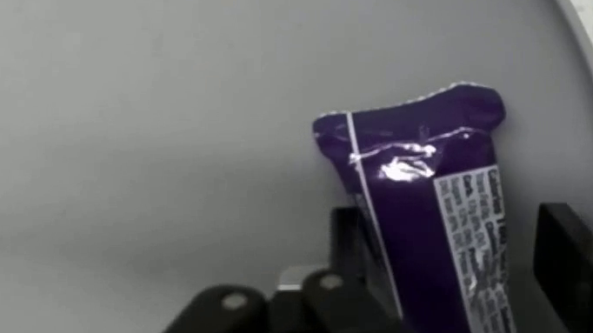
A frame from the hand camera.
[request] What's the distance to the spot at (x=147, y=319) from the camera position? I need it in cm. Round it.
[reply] Approximately 19 centimeters.
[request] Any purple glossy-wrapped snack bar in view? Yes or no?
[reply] Yes.
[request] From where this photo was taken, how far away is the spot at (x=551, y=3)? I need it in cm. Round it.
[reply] Approximately 16 centimeters.
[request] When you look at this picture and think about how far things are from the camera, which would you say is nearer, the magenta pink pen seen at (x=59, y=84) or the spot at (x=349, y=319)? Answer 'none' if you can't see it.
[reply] none
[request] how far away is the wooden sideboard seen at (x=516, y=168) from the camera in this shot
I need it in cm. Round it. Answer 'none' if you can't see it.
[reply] none
